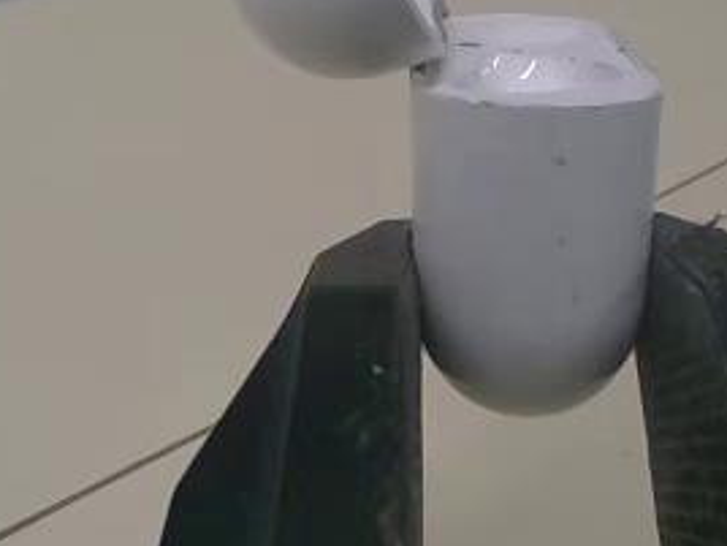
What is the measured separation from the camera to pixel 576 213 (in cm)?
8.0

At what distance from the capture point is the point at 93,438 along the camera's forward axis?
26.0 cm

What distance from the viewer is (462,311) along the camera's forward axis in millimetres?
85

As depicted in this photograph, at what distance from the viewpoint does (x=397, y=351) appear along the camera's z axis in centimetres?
7.3

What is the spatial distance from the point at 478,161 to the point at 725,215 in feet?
0.866

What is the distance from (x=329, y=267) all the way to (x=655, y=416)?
0.028 m

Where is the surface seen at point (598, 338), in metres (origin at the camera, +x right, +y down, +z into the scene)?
(0.019, 0.005, 0.084)

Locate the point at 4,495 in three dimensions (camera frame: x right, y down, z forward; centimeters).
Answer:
(-7.9, 4.8, 24.7)

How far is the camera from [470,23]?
8.5cm

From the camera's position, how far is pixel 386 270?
83 mm

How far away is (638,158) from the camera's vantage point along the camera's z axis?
0.081 meters

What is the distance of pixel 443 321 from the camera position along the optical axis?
0.087 m

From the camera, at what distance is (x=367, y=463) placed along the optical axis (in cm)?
6.6

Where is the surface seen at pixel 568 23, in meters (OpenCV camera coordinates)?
(0.016, -0.020, 0.084)
